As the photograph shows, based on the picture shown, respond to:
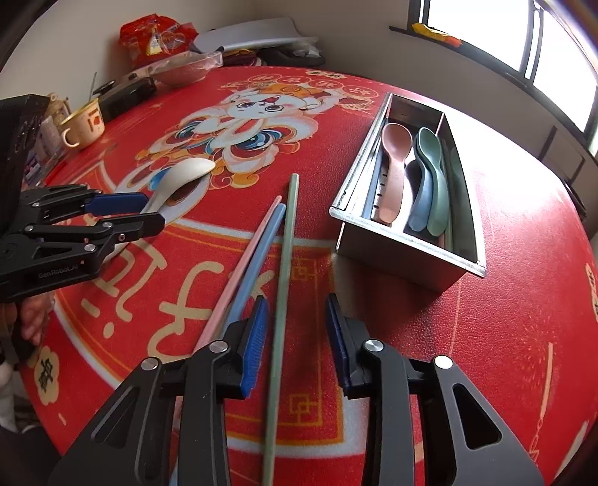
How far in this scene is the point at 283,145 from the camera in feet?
0.75

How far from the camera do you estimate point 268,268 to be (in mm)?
144

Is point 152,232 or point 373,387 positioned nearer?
point 373,387

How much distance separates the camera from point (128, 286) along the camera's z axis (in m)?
0.13

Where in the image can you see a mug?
(84, 125)

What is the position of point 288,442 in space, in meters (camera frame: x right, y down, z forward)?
(-0.003, 0.098, 0.086)

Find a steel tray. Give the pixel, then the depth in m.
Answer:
(408, 257), 0.119 m

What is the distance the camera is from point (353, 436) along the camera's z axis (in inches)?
3.40

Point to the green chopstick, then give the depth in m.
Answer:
(286, 262), 0.146 m

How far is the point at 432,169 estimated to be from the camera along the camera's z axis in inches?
6.82

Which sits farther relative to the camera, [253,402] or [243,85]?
[243,85]

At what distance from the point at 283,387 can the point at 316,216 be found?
118mm

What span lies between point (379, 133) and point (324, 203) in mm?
105

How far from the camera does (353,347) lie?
0.08 meters

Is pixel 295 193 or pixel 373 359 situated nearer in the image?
pixel 373 359

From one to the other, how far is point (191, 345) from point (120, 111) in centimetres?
61.2

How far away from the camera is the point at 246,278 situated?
0.439 feet

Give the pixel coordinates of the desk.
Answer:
(504,317)

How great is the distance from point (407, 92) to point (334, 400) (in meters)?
0.58

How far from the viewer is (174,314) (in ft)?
0.41

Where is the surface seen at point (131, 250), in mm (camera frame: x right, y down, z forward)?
(-131, 2, 152)
